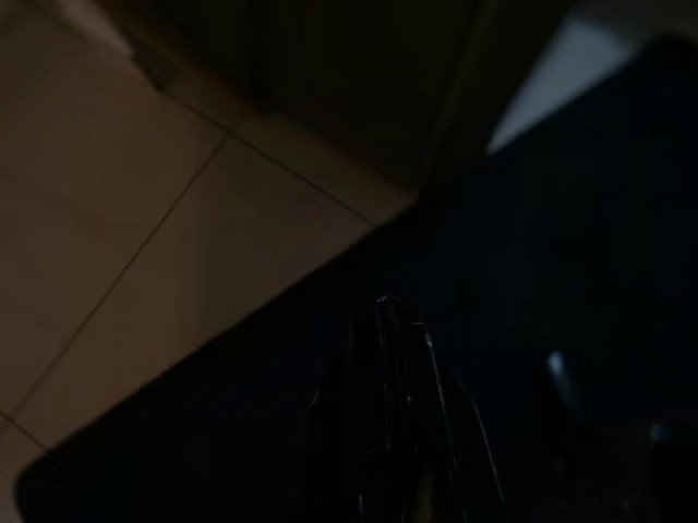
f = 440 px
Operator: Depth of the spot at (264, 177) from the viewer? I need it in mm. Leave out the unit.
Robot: 764
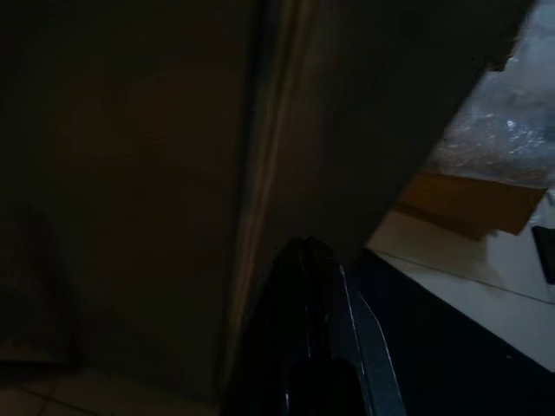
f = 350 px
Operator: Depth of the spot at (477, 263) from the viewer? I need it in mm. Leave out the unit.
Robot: 1047
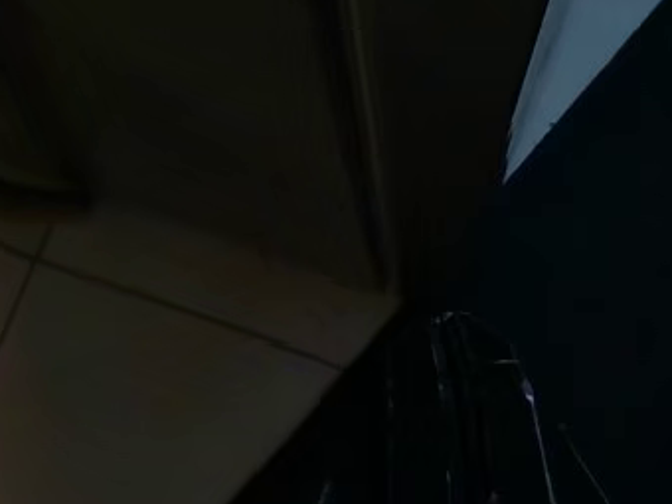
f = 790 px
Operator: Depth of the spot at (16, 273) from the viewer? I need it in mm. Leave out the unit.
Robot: 775
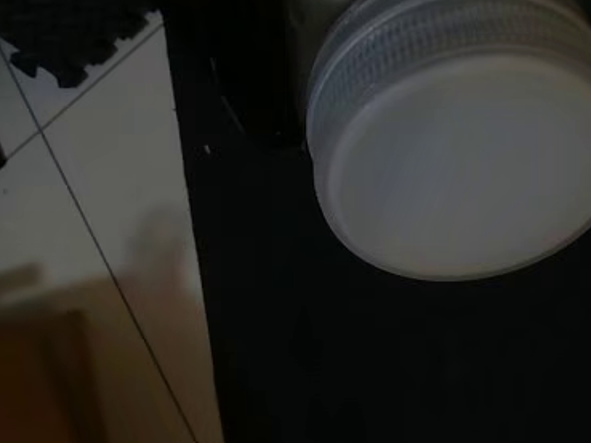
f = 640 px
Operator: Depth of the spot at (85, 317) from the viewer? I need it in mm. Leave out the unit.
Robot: 873
